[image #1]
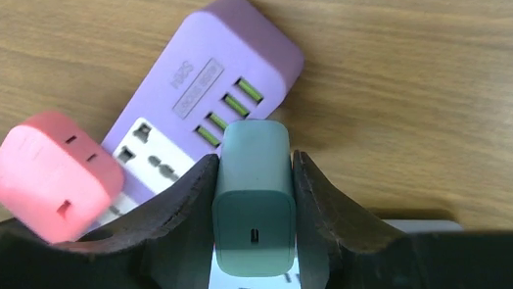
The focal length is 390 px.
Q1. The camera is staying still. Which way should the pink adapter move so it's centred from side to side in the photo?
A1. right

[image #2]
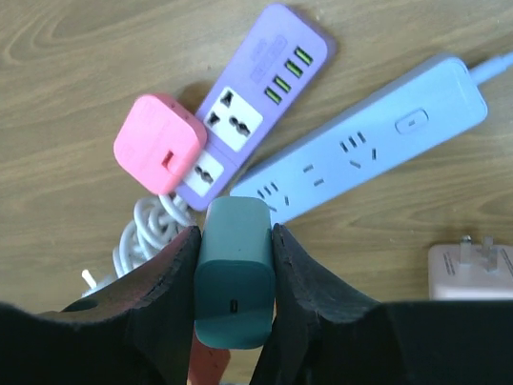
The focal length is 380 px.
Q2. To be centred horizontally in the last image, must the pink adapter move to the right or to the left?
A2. right

